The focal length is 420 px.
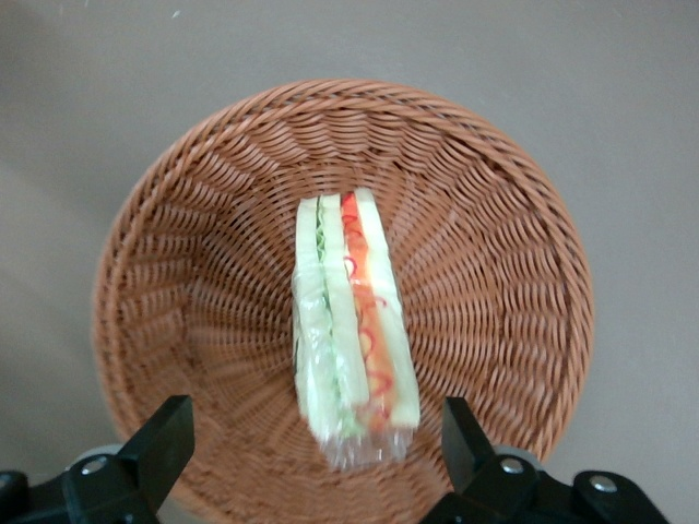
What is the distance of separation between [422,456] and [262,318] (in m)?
0.15

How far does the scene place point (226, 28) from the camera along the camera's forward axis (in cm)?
27.2

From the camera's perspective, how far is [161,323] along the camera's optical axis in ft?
0.90

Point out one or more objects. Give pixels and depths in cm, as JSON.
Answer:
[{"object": "triangular pale-bread sandwich", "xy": [350, 328], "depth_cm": 20.3}]

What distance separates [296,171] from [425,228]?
9.2cm

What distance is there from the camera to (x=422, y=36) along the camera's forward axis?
0.28 metres

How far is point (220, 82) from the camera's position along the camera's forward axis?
277 millimetres

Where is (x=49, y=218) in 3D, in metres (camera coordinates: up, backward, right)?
(0.033, -0.287, -0.207)

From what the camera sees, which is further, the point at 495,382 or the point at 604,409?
the point at 604,409

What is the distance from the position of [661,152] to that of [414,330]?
0.21m

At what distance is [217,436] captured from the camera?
285mm

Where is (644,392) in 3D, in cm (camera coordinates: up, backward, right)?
(-9.3, -31.4, 21.8)

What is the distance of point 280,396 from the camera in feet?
0.96

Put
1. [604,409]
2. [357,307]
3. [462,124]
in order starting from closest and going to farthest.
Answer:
[357,307], [462,124], [604,409]

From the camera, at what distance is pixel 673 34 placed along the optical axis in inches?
10.91

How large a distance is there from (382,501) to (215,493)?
0.11m

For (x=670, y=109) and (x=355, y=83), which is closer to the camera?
(x=355, y=83)

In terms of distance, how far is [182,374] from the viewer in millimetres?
281
